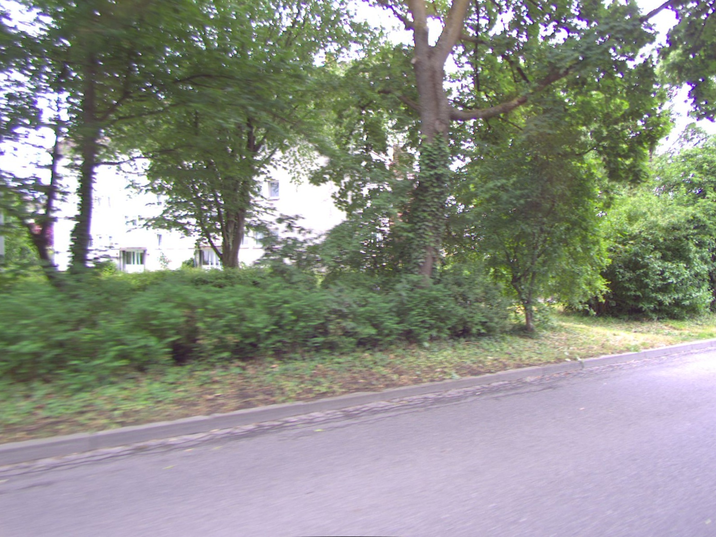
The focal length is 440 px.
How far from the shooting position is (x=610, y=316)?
12.4 meters

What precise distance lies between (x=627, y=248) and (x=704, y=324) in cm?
258

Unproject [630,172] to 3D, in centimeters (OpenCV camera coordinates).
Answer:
(550, -186, 902)

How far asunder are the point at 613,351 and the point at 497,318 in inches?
90.5

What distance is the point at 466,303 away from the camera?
26.0 feet

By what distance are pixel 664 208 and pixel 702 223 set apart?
1.75 m

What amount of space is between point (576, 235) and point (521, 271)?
229cm

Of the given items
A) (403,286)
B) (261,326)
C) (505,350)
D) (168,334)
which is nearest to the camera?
(168,334)

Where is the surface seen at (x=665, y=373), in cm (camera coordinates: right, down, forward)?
(485, 160, 702)

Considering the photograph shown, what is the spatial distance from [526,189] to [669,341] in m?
4.57

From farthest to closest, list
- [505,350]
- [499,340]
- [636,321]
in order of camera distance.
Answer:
[636,321] > [499,340] > [505,350]

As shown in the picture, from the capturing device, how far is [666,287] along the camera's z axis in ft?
41.0

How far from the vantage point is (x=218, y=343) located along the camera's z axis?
5384mm

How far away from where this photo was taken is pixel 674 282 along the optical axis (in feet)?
42.8

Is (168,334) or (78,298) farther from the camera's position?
(78,298)

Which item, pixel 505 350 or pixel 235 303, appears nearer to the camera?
pixel 235 303

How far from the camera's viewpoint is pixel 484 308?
7.88 m

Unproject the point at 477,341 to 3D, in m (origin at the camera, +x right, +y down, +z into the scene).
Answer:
(2.06, 1.20, 7.62)

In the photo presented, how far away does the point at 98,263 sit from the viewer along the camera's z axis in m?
5.86

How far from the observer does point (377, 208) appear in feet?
25.0

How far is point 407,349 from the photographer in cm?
668

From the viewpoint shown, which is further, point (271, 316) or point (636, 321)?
point (636, 321)

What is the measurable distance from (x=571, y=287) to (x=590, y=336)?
1.15 meters
